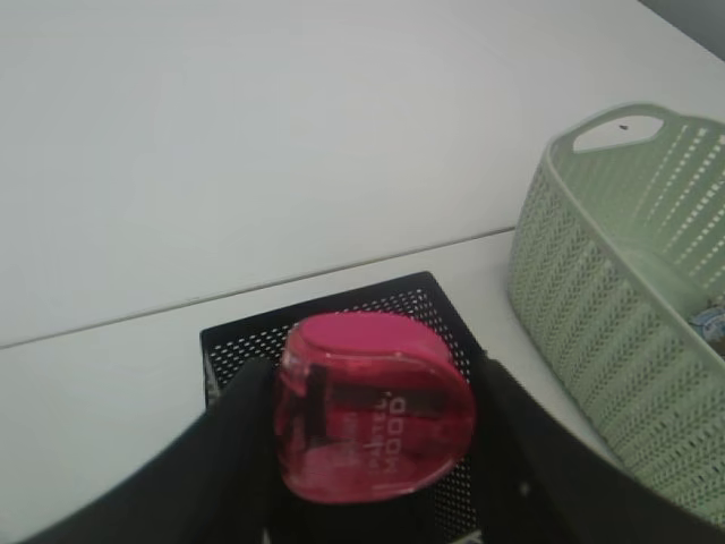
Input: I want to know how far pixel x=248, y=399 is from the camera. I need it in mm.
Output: 98 mm
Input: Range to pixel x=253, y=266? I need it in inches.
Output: 12 in
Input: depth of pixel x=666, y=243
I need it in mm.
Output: 352 mm
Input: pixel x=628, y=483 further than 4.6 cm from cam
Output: yes
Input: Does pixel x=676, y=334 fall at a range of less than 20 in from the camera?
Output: yes
